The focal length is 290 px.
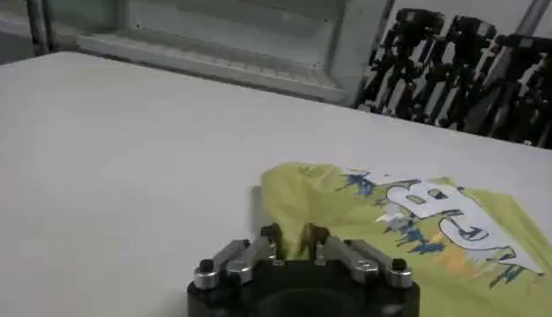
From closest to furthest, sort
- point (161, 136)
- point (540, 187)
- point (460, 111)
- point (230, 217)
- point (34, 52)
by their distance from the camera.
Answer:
point (230, 217) < point (161, 136) < point (540, 187) < point (34, 52) < point (460, 111)

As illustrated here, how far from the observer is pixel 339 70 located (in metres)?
1.136

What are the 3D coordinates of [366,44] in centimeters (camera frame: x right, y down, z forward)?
(28.9, -36.5, 93.4)

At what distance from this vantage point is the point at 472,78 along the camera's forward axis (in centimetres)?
132.9

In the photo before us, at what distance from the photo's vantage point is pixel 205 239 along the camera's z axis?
0.664 feet

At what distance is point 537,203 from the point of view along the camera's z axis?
39.1 centimetres

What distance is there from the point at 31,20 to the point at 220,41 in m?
0.654

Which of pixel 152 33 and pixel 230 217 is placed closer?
pixel 230 217

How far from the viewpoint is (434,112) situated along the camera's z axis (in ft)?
4.130

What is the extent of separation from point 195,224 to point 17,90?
0.312 metres

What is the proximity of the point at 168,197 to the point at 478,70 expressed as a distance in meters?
1.672

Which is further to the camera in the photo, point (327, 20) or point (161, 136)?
point (327, 20)

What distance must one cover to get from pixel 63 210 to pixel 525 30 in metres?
2.141

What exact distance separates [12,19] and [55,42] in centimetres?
13.3

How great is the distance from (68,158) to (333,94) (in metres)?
0.891

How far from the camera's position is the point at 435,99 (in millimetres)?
1269

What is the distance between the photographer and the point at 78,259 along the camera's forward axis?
6.55 inches

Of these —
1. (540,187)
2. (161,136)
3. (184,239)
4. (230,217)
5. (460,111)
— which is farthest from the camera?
(460,111)

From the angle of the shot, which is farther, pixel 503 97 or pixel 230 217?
pixel 503 97

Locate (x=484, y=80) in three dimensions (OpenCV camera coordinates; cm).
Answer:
(100.1, -37.5, 139.2)

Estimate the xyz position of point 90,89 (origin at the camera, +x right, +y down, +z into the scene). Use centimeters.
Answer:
(-25.6, -9.5, 39.9)

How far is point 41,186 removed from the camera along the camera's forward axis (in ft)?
0.695

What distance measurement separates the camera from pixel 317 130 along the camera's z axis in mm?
453
